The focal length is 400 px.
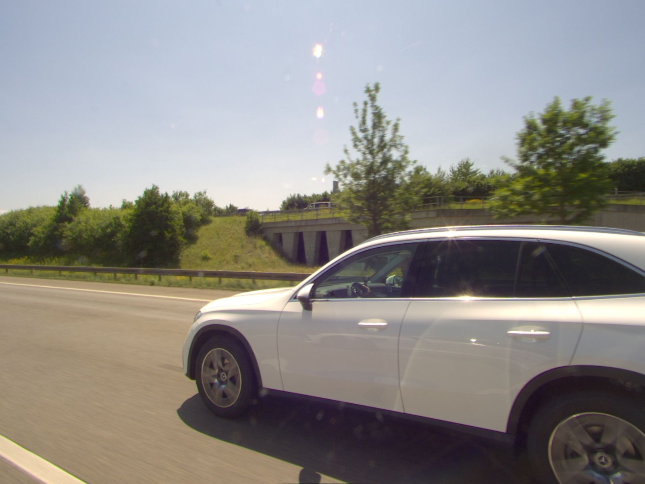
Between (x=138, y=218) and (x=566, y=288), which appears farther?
(x=138, y=218)

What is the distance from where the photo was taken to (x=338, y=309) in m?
3.09

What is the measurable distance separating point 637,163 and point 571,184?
35710 millimetres

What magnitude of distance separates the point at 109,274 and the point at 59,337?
56.0ft

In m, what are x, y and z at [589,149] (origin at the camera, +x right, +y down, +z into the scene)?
(11.46, -3.81, 17.04)

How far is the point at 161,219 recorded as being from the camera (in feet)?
120

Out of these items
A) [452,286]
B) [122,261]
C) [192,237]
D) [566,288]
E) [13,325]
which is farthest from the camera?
[192,237]

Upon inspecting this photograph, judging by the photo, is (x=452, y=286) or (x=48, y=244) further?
(x=48, y=244)

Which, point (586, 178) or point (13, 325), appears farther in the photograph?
point (586, 178)

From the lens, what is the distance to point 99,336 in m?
7.32

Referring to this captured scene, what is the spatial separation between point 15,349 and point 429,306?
22.4ft

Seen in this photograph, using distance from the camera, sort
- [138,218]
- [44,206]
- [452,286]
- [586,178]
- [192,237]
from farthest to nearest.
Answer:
[44,206] > [192,237] > [138,218] > [586,178] > [452,286]

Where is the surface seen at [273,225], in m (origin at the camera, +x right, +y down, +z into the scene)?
(-5.66, -1.82, 46.38)

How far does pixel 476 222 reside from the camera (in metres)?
34.2

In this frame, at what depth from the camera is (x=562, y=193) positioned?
16833 mm

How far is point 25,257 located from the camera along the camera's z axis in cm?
4888

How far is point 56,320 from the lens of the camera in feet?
29.8

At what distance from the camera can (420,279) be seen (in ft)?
9.22

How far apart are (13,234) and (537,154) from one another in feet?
190

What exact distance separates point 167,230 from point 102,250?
9617 mm

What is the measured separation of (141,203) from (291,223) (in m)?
15.7

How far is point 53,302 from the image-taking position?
12.4 meters

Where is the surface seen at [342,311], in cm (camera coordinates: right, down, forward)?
(15, 52, 306)
